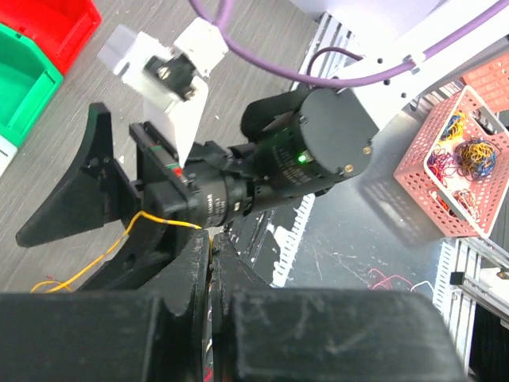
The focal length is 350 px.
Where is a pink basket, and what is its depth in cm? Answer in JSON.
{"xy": [413, 175], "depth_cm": 69.8}
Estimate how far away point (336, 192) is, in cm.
66.6
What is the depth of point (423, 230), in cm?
73.5
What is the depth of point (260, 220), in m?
0.59
